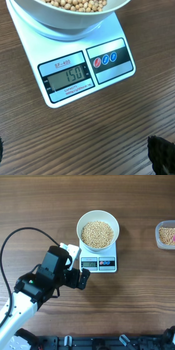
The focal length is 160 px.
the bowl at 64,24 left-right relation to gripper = left
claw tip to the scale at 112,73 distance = 162mm
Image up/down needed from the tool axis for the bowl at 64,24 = up
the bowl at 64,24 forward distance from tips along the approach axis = 109mm
